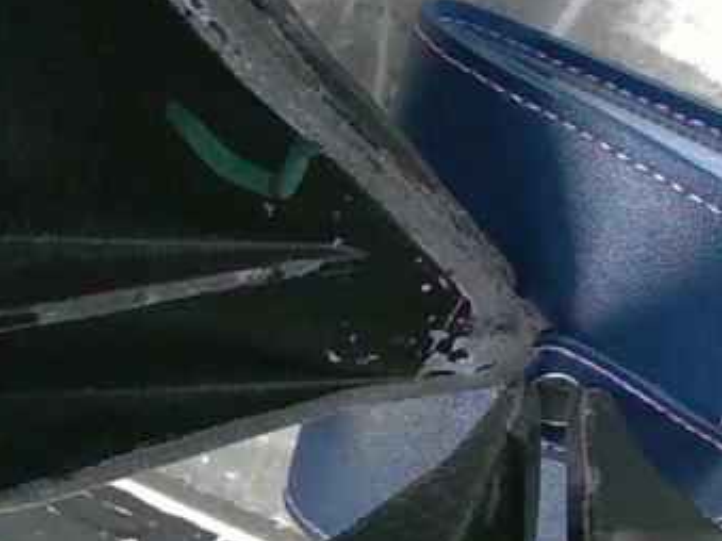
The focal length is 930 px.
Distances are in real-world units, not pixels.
The estimated distance from pixel 586,512 to pixel 35,269 is 0.06 meters.
The distance from pixel 92,252 to pixel 109,429 is 0.02 meters.
Measured from the camera, pixel 586,512 is 0.09 meters away.
